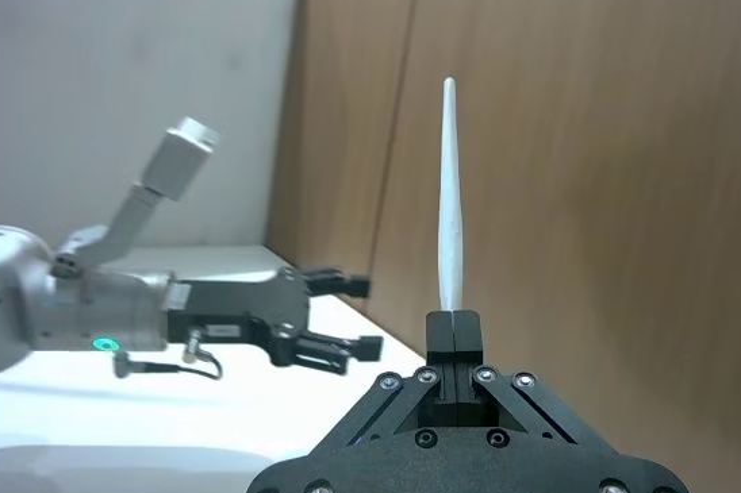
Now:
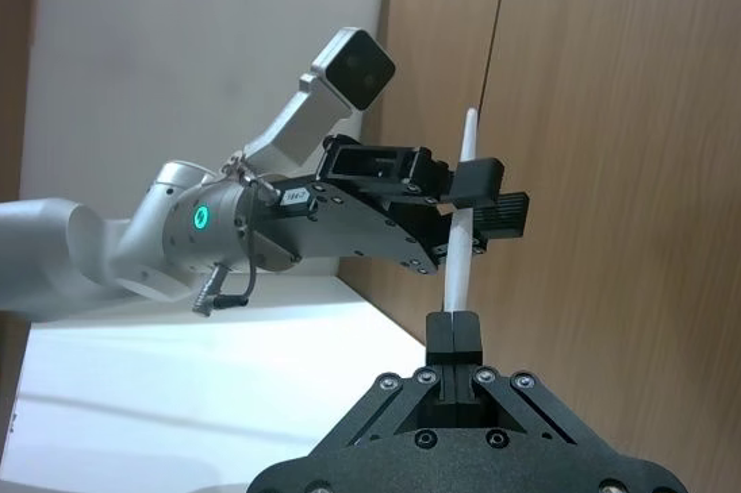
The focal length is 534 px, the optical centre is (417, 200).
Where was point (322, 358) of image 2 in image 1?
hidden
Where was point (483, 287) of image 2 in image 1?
[408, 246]
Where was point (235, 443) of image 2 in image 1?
[159, 410]
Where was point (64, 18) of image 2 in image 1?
out of view
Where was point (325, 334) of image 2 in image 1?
hidden
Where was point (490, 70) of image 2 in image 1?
[411, 32]
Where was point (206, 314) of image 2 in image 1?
moved
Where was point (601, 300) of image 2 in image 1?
[518, 252]
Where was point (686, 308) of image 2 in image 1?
[594, 255]
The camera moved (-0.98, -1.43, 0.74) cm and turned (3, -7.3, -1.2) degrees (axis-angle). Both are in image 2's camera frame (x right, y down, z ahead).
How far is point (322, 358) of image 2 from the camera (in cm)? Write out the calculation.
Match in image 1: hidden, so can't triangulate
Estimated depth ≈ 71.6 cm
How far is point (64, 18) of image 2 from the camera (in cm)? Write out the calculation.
Match in image 1: out of view, so can't triangulate
Estimated depth ≈ 76.3 cm
